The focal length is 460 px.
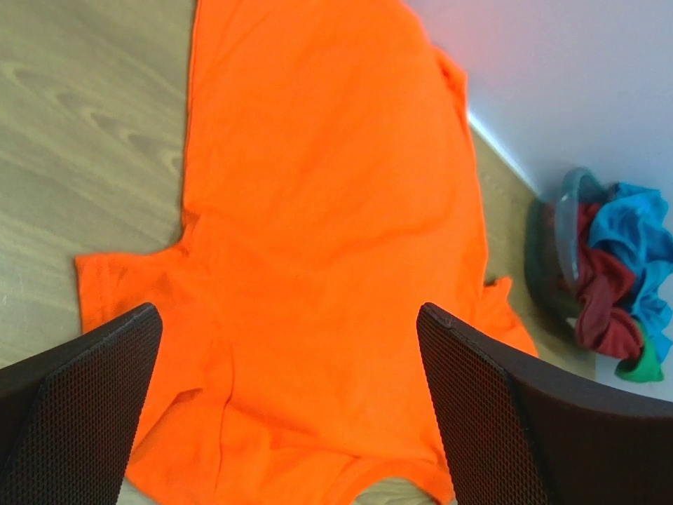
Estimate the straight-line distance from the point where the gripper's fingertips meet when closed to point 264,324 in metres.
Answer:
0.234

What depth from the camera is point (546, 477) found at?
73 mm

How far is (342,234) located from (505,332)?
0.335 meters

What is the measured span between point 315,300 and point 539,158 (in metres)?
0.535

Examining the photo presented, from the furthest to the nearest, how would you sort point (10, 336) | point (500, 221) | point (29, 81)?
point (500, 221) > point (29, 81) > point (10, 336)

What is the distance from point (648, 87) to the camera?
61.3 centimetres

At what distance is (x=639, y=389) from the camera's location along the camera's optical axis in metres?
0.830

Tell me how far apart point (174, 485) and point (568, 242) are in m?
0.599

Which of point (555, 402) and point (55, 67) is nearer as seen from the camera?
point (555, 402)

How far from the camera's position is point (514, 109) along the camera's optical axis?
0.684 metres

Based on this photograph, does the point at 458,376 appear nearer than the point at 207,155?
Yes

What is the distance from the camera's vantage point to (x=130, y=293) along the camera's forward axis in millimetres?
303

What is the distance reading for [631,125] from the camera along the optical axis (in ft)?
2.207

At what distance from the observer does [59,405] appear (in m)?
0.085

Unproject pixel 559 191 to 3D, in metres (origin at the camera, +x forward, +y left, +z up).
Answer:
(0.726, -0.343, 0.095)

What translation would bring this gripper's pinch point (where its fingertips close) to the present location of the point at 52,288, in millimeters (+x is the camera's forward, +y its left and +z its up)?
(125, 163, -2)

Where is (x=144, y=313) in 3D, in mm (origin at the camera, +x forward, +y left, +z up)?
(133, 58, -18)

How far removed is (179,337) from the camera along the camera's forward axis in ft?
1.040

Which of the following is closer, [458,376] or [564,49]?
[458,376]

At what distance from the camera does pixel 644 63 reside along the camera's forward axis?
584mm

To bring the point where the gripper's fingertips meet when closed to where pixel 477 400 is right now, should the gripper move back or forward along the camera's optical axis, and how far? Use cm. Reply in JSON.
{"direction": "back", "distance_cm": 4.7}

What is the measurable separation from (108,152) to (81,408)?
26.3 cm

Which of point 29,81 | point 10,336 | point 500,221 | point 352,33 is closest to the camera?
point 10,336

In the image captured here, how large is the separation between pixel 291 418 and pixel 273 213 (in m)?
0.175

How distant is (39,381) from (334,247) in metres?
0.359

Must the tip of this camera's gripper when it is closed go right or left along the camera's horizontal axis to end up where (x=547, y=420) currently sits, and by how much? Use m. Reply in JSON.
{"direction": "right", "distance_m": 0.049}

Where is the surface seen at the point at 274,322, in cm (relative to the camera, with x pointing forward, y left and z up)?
(38.1, 5.3, -5.9)
